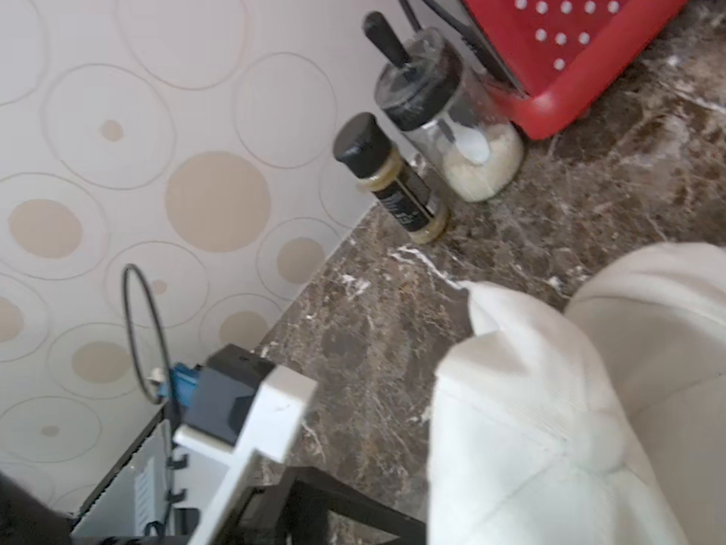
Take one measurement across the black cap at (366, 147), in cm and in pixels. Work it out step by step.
Actual size ~ 3.9 cm
Opposite edges: (342, 126), (384, 162)
Size in pixels = sqrt((384 - 342)**2 + (162 - 126)**2) = 55 px
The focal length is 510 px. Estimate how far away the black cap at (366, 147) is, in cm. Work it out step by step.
Depth = focal length * actual size / size in pixels = 510 * 3.9 / 55 = 36.2 cm
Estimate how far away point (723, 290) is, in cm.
17.0
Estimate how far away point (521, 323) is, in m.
0.161
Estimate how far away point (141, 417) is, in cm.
64.3
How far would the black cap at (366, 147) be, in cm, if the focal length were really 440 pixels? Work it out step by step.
Depth = focal length * actual size / size in pixels = 440 * 3.9 / 55 = 31.2 cm
